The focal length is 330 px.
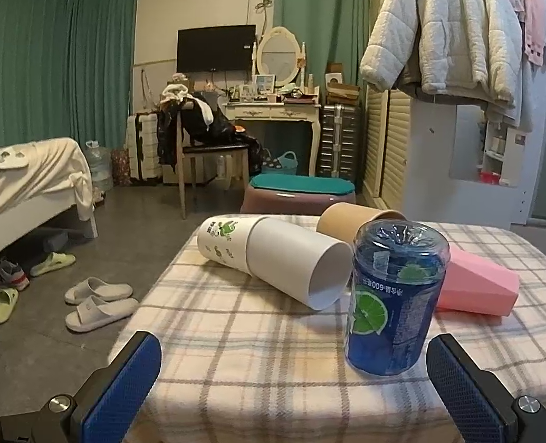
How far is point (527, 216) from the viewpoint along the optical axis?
4.263ft

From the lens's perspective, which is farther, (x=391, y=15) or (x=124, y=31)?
(x=124, y=31)

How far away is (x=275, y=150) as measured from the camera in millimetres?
2662

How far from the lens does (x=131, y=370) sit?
0.085 m

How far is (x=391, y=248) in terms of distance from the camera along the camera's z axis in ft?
0.662

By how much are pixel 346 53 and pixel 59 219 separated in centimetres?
254.0

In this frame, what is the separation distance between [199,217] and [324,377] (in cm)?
189.7

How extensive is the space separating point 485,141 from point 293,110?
1454 millimetres

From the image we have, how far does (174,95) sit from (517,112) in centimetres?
187.0

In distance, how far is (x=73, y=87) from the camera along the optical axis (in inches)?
117.75

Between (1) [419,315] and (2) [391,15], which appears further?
(2) [391,15]

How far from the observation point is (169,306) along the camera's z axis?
0.313 meters

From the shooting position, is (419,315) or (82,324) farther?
(82,324)

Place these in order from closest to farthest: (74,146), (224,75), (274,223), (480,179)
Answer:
(274,223) < (480,179) < (74,146) < (224,75)

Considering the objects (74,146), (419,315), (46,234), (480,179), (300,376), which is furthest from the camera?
(46,234)

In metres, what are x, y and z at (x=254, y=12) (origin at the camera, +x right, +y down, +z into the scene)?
(-0.199, -1.907, 2.509)

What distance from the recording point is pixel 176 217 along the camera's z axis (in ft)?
6.714

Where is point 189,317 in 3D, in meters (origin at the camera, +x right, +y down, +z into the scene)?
(-0.082, 0.092, 0.298)

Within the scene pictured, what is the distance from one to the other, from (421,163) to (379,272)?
48.79 inches

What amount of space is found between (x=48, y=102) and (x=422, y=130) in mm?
3540

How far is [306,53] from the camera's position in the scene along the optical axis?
256.0 cm

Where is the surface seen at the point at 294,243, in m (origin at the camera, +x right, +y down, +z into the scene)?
(0.021, 0.021, 0.312)

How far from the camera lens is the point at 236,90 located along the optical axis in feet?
8.595
